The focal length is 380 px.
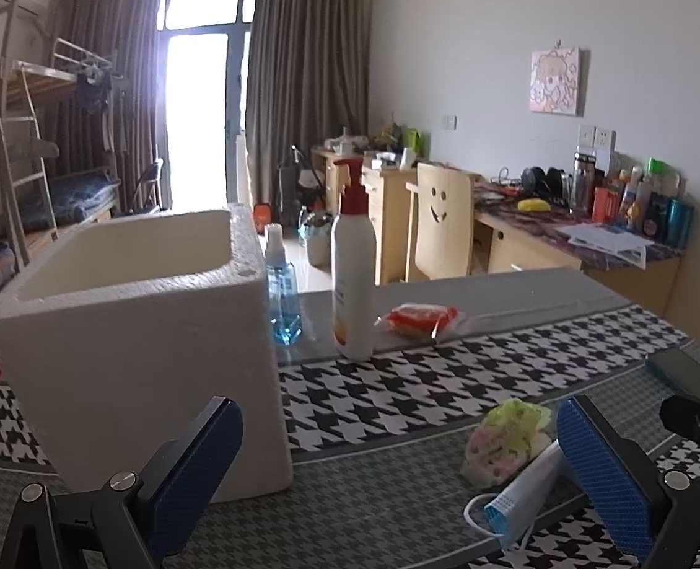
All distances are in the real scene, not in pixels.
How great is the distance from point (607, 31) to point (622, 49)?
11.0cm

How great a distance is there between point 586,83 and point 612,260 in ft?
2.956

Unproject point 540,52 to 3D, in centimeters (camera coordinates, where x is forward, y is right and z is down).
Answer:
(130.3, 80.2, -103.4)

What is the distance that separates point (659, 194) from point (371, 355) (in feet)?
3.691

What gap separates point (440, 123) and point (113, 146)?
2724 millimetres

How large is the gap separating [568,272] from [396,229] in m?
1.326

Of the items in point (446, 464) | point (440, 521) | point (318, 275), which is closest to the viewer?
point (440, 521)

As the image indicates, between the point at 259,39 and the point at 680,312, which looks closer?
the point at 680,312

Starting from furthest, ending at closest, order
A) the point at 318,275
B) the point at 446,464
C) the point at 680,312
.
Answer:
the point at 318,275, the point at 680,312, the point at 446,464

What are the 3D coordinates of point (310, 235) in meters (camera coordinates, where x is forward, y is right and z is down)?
(2.582, -0.270, -0.328)

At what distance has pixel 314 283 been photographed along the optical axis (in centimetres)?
240.5

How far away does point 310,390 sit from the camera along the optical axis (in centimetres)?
34.3

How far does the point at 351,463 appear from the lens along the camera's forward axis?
0.865ft

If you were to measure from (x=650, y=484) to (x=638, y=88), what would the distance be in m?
1.441

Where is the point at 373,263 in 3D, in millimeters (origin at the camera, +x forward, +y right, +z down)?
(353, 21, -19)

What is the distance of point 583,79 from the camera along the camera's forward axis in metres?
1.136

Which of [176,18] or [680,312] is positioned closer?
[680,312]

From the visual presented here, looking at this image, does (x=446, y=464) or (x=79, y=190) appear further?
(x=79, y=190)

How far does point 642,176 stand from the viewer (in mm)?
942

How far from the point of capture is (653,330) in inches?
16.60

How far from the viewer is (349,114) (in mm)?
3520

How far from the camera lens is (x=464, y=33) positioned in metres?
1.819

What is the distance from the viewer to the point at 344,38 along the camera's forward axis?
320.8 cm
